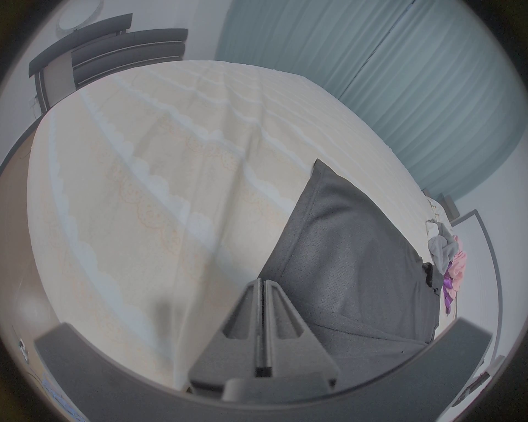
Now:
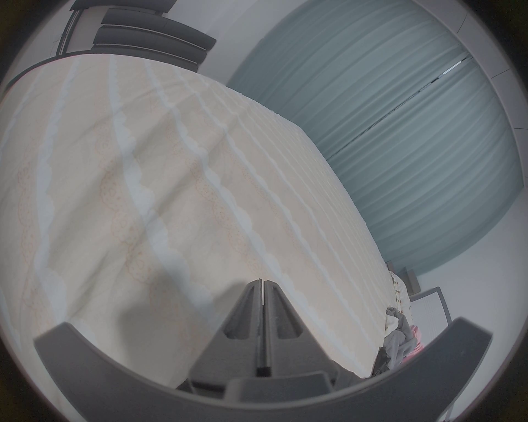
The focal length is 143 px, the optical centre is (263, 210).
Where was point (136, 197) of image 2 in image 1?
[246, 119]
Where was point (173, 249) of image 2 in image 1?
[273, 138]
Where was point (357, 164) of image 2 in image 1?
[369, 97]
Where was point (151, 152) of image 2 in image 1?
[236, 103]
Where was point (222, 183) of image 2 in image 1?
[277, 114]
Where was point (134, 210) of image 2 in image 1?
[249, 124]
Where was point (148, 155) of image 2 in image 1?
[236, 104]
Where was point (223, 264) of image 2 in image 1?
[297, 145]
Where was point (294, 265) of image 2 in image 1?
[334, 154]
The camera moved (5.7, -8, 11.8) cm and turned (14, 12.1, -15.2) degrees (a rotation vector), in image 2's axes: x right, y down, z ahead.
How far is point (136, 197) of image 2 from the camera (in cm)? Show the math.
Match in image 1: (246, 119)
Lens distortion: too large to triangulate
Depth ≈ 8.2 cm
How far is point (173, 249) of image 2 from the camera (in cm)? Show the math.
Match in image 1: (273, 138)
Lens distortion: too large to triangulate
Depth ≈ 8.8 cm
